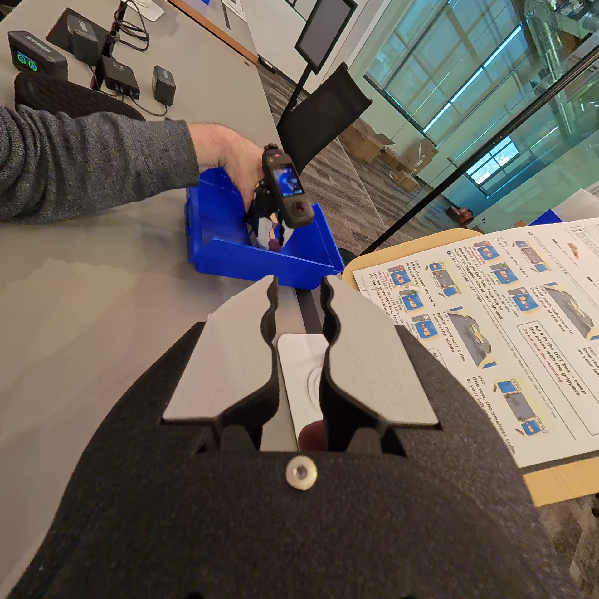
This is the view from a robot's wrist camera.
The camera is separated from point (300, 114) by 51.9 inches.
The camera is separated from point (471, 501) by 1.8 inches.
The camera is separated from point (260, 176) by 16.3 inches.
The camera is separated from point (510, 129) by 52.1 inches.
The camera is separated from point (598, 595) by 72.3 inches.
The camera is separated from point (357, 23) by 153.0 inches.
